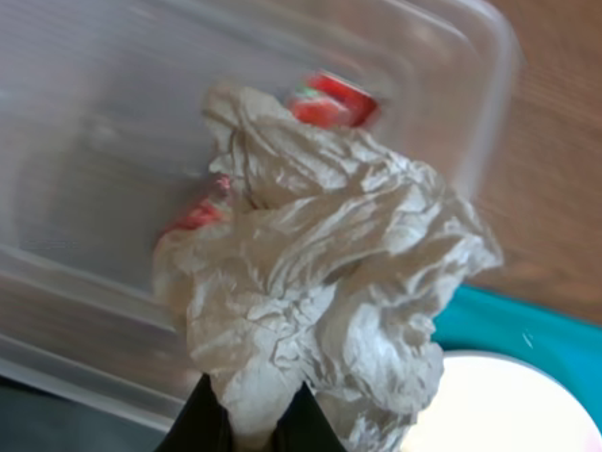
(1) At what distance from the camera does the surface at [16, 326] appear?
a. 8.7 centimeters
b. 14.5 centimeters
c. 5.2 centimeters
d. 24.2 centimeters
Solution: d.
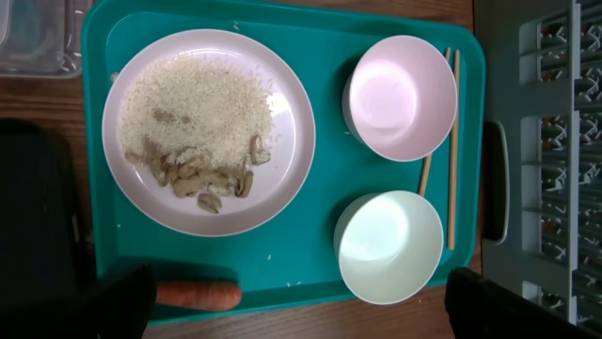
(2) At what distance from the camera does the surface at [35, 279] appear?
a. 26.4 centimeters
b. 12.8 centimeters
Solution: a.
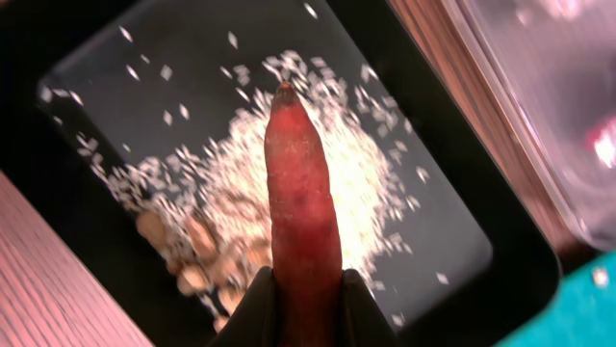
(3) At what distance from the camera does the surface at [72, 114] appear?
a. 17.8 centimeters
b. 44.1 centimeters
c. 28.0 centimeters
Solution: a.
